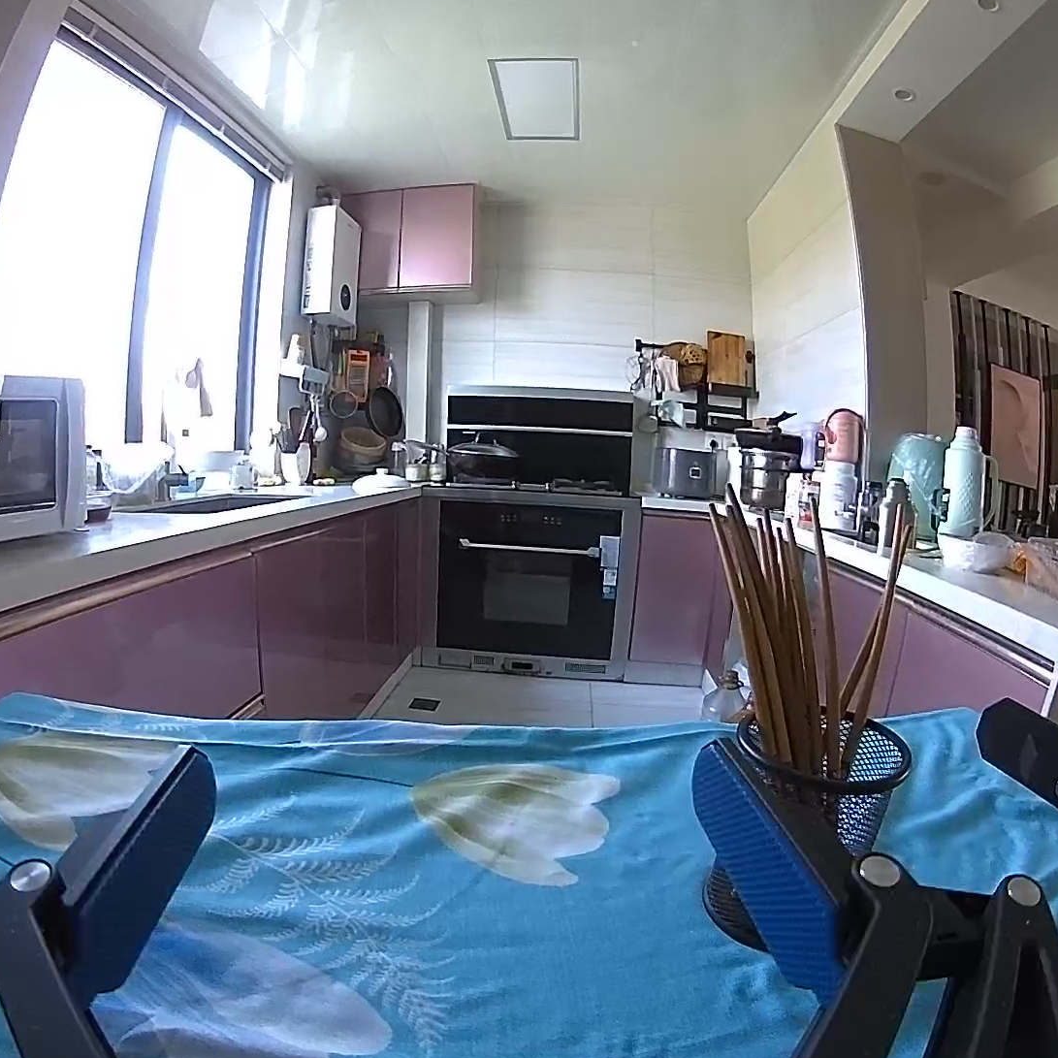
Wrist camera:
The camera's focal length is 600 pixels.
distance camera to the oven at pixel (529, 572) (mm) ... 2442
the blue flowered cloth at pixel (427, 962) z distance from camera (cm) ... 22.2
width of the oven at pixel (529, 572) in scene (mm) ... 873
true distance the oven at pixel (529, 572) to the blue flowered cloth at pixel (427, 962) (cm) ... 225.3
